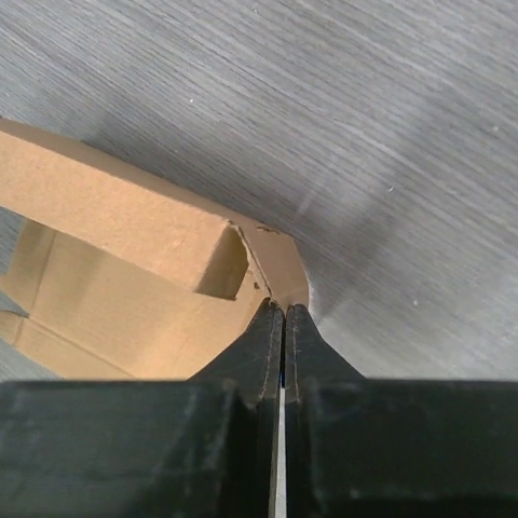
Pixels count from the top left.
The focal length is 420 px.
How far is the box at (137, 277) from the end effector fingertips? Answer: about 11.1 cm
